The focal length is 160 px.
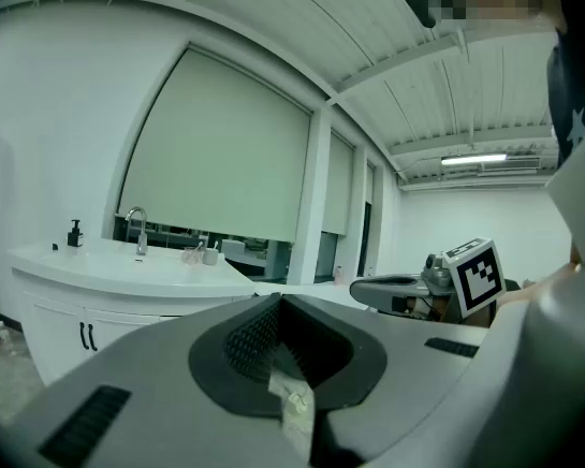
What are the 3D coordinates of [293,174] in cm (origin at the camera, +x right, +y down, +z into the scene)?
(1.7, -64.2, 167.1)

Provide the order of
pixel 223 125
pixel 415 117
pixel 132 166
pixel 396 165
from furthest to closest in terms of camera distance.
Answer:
pixel 396 165 > pixel 415 117 > pixel 223 125 > pixel 132 166

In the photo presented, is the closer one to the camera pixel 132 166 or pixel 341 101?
pixel 132 166

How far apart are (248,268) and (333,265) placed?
1.35m

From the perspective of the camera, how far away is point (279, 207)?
62.49 inches

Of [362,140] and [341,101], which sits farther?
[362,140]

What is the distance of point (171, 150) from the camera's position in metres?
0.90

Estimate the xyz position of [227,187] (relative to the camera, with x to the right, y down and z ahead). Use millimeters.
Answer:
(-533, -379, 1219)

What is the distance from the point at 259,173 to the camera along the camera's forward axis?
140.1 cm

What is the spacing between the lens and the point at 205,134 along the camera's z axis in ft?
3.41

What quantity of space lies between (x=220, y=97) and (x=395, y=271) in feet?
15.69

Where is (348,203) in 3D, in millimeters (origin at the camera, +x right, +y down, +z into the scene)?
(875, -468, 2446)

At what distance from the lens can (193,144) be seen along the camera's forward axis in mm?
995

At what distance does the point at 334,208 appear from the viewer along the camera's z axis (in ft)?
7.27

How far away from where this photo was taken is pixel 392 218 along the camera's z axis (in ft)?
10.96

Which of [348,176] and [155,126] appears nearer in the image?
[155,126]

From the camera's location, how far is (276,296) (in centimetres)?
10.4

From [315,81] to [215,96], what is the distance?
113.7 cm

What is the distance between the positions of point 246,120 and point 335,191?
4.844ft

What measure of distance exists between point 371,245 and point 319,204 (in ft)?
5.97

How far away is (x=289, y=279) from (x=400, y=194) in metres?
3.92

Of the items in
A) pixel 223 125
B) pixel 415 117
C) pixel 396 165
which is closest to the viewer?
pixel 223 125

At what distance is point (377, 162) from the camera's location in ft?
9.43
